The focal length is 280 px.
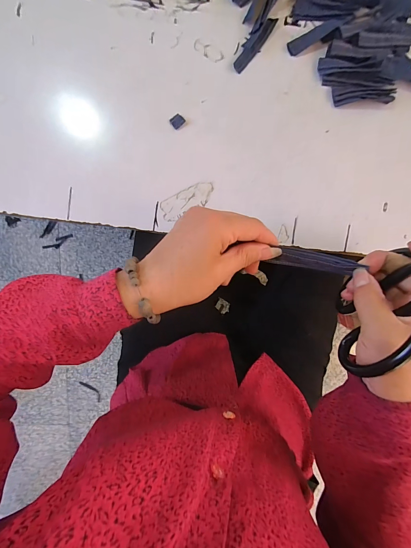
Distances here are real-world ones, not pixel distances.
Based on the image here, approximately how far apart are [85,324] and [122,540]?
13.2 cm

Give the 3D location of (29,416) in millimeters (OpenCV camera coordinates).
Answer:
(-704, 571, 1120)

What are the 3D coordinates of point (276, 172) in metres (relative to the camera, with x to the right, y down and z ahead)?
(0.073, -0.104, 0.288)

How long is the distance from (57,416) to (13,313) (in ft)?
3.914

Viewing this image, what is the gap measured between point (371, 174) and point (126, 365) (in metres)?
0.501

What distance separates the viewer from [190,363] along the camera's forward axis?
1.454ft

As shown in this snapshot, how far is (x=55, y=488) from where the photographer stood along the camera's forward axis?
18.5cm

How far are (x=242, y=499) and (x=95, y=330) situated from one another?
0.168 meters

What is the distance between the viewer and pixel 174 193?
0.288 meters

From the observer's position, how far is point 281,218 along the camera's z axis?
0.292 m

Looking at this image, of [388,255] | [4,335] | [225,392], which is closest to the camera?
[4,335]

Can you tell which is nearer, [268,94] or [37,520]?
[37,520]

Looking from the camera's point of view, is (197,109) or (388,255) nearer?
(388,255)

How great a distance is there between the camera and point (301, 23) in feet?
0.888

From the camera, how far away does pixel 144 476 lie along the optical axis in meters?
0.189

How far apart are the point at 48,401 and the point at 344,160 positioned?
1.306 meters

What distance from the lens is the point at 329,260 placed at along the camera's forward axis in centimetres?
24.2

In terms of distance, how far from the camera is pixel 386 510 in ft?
0.765

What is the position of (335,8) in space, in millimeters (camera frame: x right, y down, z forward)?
(123, -250, 263)

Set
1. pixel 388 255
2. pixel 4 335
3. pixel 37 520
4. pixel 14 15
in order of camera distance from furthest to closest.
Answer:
pixel 14 15 → pixel 388 255 → pixel 4 335 → pixel 37 520

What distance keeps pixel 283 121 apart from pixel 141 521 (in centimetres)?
34.4

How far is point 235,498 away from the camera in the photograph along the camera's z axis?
208 millimetres
